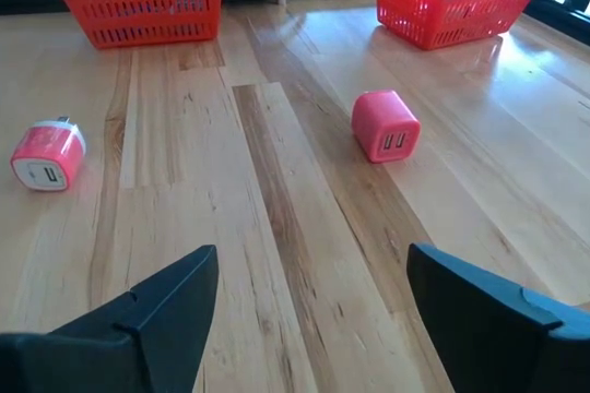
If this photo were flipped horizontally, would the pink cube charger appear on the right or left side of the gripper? Left.
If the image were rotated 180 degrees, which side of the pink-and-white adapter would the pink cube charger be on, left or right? Left.
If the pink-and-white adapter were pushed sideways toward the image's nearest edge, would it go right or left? Left.
